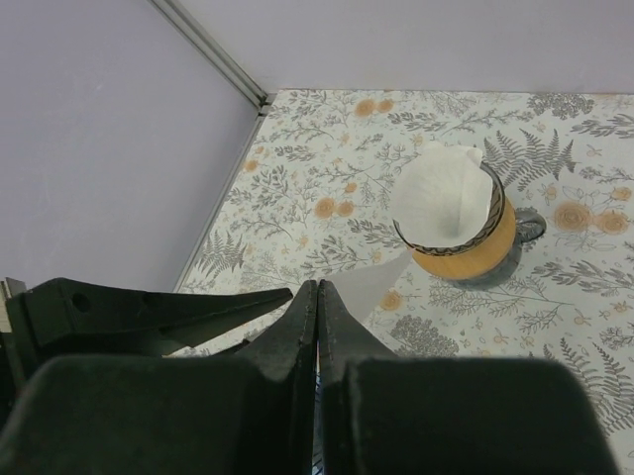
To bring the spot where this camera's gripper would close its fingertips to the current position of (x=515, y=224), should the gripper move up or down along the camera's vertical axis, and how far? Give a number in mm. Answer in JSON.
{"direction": "up", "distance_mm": 38}

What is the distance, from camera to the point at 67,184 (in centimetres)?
64.1

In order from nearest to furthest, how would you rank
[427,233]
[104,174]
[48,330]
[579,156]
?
[48,330]
[427,233]
[579,156]
[104,174]

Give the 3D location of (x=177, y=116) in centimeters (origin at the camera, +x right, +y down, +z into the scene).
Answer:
(-28.2, -24.8, 76.1)

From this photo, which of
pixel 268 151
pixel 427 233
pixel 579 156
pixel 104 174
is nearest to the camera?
pixel 427 233

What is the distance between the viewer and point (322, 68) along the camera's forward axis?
71.5cm

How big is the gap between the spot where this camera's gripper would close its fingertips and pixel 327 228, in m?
0.50

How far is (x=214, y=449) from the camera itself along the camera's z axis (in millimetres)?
29

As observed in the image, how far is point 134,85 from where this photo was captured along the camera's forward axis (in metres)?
0.68

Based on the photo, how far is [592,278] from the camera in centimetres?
43.9

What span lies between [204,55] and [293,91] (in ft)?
0.62

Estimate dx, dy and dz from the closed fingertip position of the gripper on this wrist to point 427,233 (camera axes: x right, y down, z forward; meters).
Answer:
(0.113, -0.028, 0.255)

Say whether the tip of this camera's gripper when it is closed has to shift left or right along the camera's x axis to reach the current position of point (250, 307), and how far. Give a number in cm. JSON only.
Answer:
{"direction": "left", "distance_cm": 3.3}

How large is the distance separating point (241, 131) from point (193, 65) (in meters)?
0.17

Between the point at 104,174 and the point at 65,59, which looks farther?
the point at 104,174

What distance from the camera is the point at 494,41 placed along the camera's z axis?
0.50 metres

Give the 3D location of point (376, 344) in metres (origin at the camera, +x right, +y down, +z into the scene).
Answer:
(0.012, 0.023, 0.085)

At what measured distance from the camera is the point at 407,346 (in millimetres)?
515

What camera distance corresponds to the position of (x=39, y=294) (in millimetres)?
128

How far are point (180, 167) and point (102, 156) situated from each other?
15.4 centimetres

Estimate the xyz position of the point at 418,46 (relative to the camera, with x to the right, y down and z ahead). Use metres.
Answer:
(0.143, -0.287, 0.565)

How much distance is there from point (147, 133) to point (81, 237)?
0.22m

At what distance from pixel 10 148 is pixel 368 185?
0.55m

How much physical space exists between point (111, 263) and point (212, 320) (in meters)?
0.66

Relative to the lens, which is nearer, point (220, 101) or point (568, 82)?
point (568, 82)

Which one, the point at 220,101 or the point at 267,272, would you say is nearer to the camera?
the point at 267,272

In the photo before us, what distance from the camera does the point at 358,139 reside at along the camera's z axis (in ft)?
2.25
